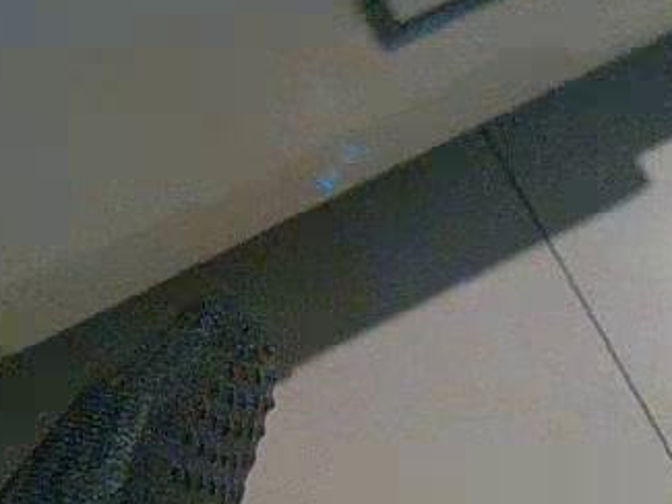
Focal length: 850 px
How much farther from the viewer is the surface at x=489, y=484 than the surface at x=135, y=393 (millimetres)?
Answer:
581 millimeters
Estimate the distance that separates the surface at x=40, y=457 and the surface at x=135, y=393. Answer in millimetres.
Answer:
9 millimeters
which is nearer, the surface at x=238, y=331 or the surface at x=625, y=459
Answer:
the surface at x=238, y=331
